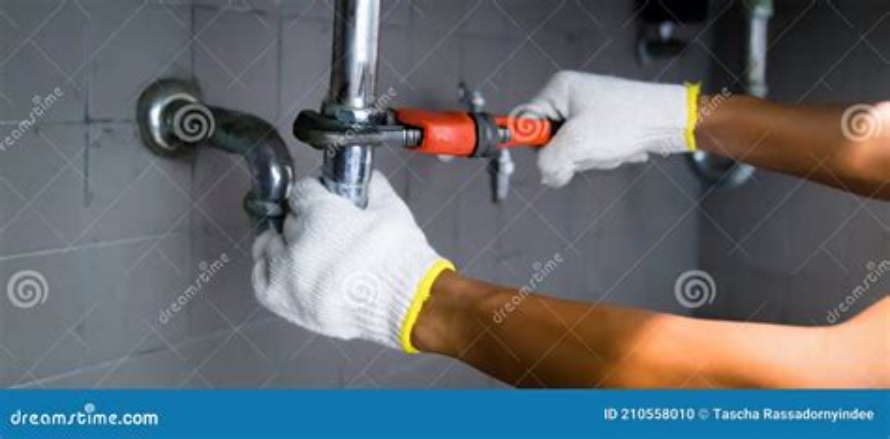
Estimate the red wrench handle @ (474,132)'s real width, not how big it looks in the image. Roughly is fine.
Around 4 centimeters, I'd say.
Judging by the image, how wide do you think the curved pipe elbow @ (258,162) is? Roughly is fine.
Somewhere near 3 centimeters.
how long is the yellow-trimmed glove cuff @ (421,301) actually, not in the image
Roughly is fine.
Around 8 centimeters long.
Checking: how far is the red wrench handle @ (474,132) from my camera right now? Roughly is fine.
Estimated at 114 centimeters.
Please tell me the depth of the white work glove @ (348,265) as seen from the camera. Roughly is fine.
109 centimeters or so.
